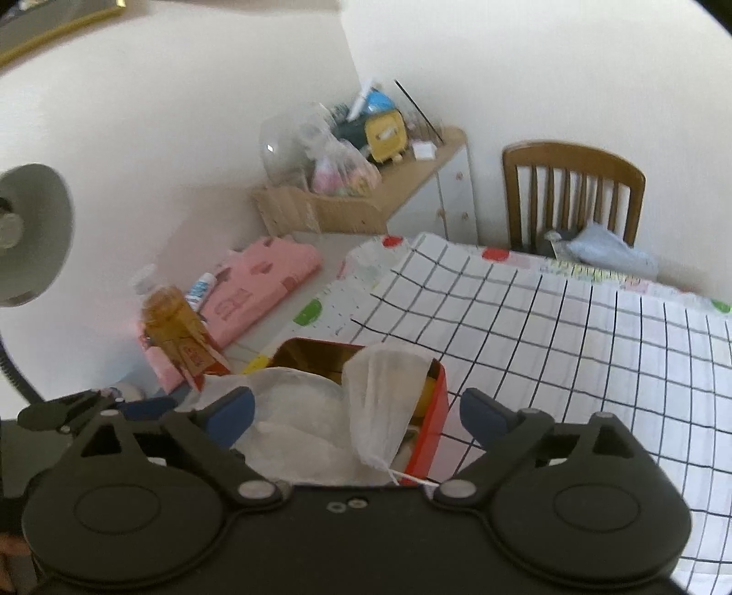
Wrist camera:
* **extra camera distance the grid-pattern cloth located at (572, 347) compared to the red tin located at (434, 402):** 57mm.
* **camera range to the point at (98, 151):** 446mm.
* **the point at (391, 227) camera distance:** 654mm.
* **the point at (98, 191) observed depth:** 471mm.
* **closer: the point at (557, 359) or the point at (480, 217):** The point at (557, 359).
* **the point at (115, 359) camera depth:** 561mm.
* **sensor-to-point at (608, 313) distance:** 342mm.
